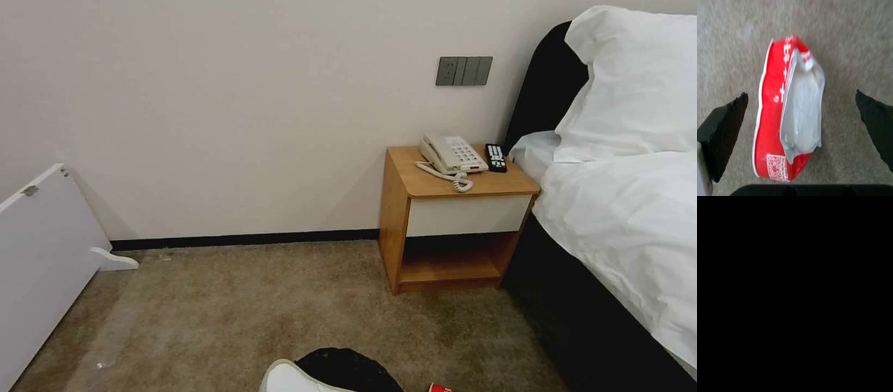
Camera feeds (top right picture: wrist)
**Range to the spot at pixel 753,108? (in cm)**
22.8 cm

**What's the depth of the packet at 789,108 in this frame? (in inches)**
5.7 in

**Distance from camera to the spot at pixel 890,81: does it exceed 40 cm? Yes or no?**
No

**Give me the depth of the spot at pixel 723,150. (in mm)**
83 mm

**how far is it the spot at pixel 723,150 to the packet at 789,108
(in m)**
0.074 m

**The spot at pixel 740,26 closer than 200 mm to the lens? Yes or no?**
No

